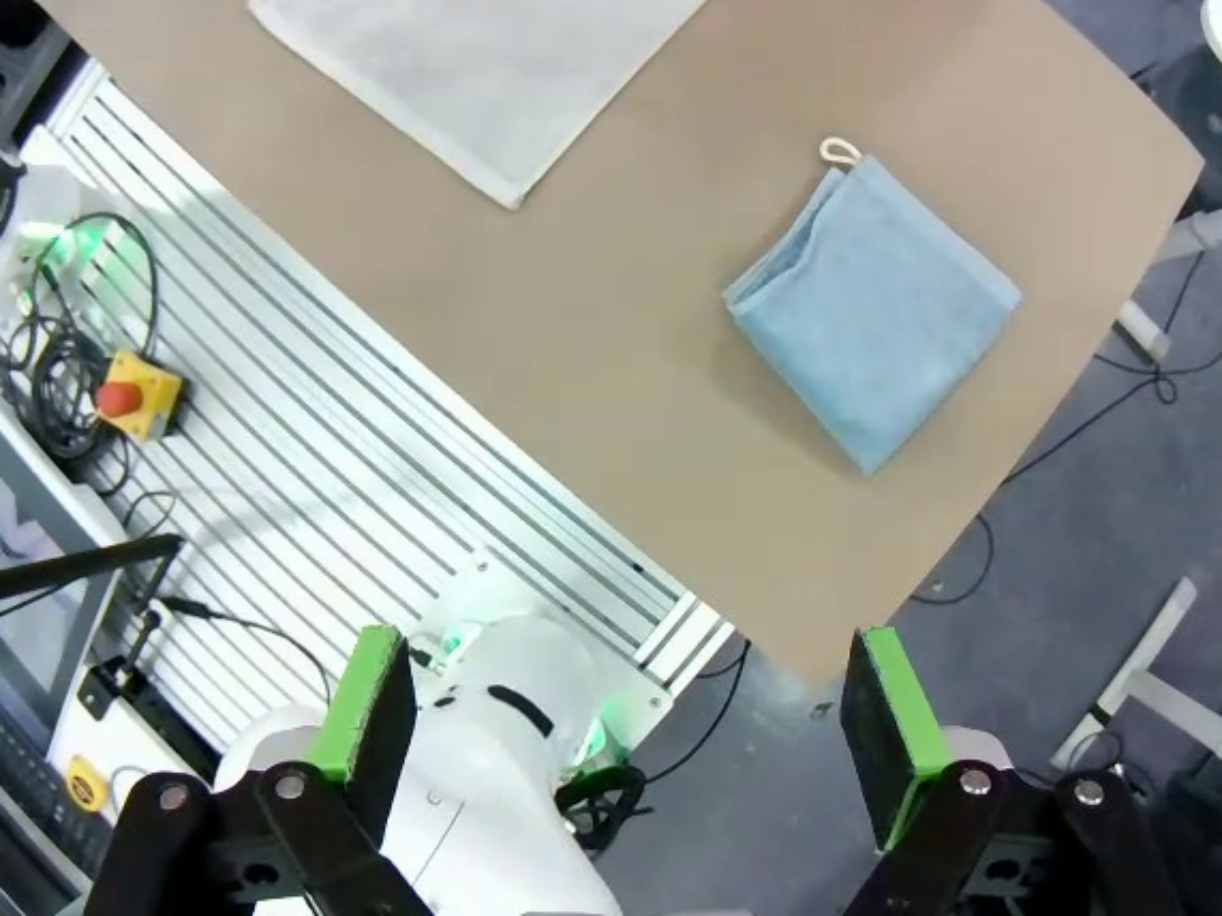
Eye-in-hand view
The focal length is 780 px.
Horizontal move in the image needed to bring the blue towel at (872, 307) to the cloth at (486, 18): left.
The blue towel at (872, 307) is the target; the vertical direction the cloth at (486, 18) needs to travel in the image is down.
